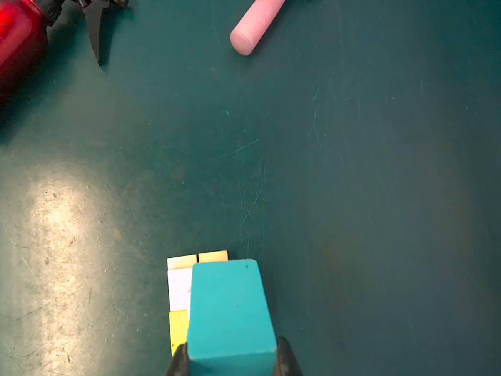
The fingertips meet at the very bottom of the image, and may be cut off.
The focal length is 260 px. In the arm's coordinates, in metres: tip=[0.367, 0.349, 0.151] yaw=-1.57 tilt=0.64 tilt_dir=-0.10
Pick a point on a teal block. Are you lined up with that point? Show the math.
Teal block: pixel (232, 346)
Spot straight below the gripper: (218, 355)
Offset right in the picture ≈ 0.004 m
Offset up in the picture ≈ 0.007 m
Picture right, in the arm's axes = (cos(yaw), sin(yaw)) = (cos(-1.57), sin(-1.57)) = (0.001, -1.000)
Picture up, in the arm's axes = (-sin(yaw), cos(yaw)) = (1.000, 0.001)
Move = offset right × picture right + offset up × picture up = 0.004 × (0.001, -1.000) + 0.007 × (1.000, 0.001) = (0.007, -0.004) m
Target = tip + move = (0.367, 0.349) + (0.007, -0.004) = (0.374, 0.345) m
Length of the move = √(0.007² + (-0.004)²) = 0.008 m
Lined up (within 0.02 m)? 0.008 < 0.02, so yes
